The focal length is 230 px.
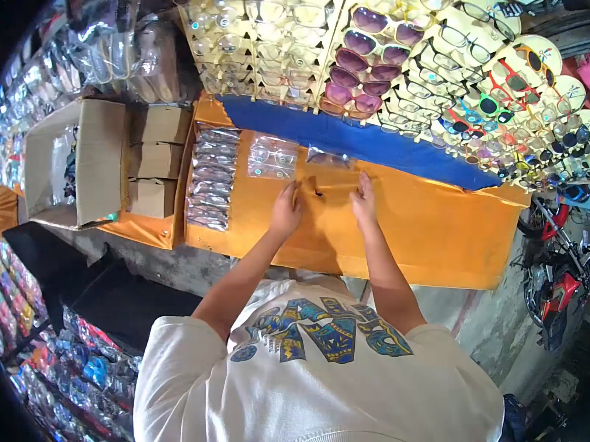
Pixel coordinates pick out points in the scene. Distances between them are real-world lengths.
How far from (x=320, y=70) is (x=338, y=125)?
0.190m

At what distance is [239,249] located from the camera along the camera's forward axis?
0.745m

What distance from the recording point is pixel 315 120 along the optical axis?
23.98 inches

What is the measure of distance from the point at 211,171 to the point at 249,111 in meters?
0.219

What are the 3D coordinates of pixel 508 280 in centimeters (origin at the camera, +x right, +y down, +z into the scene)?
(215.0, 61.0, 148.0)

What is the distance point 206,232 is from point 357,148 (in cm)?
54.6

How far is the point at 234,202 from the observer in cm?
70.4

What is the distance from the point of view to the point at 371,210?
56.4 cm

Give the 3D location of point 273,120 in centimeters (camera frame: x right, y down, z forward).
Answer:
(-7.0, -29.9, 62.9)

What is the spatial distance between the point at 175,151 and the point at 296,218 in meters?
0.435

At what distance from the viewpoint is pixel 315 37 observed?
1.152 ft

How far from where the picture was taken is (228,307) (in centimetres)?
38.0

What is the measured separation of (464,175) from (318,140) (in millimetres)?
534

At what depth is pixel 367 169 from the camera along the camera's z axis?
0.691m

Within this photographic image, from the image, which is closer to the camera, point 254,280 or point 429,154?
point 254,280

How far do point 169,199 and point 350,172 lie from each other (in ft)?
1.889

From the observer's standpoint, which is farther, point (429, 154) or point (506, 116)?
point (429, 154)

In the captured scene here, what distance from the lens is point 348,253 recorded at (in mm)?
711

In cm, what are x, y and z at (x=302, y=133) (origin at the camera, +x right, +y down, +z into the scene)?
(1.6, -25.8, 63.5)

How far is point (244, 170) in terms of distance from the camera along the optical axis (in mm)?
688
